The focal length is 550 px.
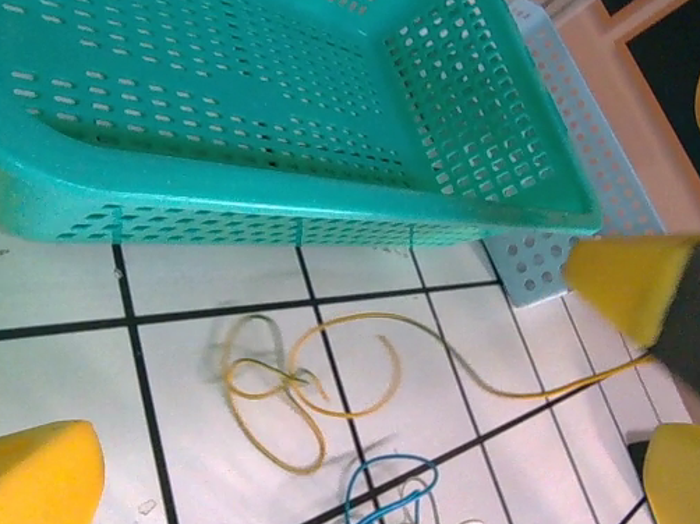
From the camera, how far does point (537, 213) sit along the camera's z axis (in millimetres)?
279

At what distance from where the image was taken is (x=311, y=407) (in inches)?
10.51

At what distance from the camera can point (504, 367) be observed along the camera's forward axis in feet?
1.29

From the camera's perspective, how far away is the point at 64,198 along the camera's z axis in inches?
6.35

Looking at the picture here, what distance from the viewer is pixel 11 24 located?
0.24 meters

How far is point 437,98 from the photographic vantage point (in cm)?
41.3

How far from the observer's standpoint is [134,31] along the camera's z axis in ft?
0.94

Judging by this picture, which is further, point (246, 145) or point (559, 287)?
point (559, 287)

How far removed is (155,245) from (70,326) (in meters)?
0.05

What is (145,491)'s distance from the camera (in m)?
0.20

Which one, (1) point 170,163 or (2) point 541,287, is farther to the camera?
(2) point 541,287

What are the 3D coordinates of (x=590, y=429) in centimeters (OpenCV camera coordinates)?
(19.4, 13.5, 44.0)

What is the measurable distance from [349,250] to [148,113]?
0.13m

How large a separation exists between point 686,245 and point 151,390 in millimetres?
195

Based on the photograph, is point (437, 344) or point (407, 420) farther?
point (437, 344)

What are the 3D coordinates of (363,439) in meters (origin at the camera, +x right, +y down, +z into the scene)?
(0.007, 0.090, 0.281)

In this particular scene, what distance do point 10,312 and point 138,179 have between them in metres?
0.11

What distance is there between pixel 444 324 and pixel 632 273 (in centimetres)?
20.5

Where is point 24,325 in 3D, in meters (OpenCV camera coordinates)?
(-0.116, 0.023, 0.198)

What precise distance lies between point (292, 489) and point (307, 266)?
0.377 ft

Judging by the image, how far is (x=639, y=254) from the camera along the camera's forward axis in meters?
0.17

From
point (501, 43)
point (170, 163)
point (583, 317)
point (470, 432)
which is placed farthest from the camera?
point (583, 317)

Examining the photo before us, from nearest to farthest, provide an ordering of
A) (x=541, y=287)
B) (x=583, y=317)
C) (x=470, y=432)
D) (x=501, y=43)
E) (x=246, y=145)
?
(x=246, y=145) → (x=470, y=432) → (x=501, y=43) → (x=541, y=287) → (x=583, y=317)
